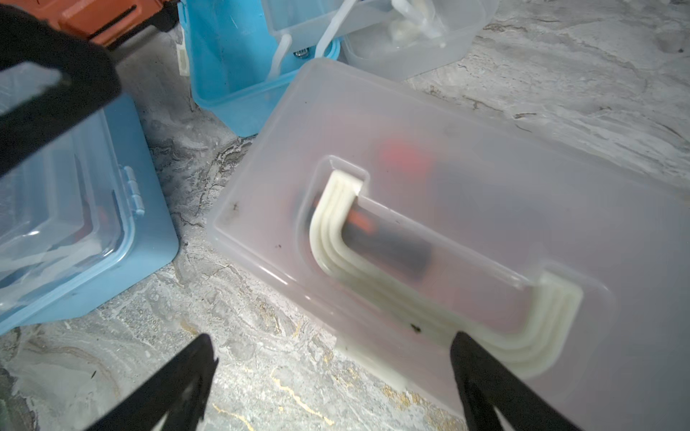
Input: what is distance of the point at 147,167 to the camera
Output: About 11.4 inches
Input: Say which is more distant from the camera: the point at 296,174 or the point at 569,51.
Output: The point at 569,51
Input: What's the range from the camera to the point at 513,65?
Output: About 11.8 inches
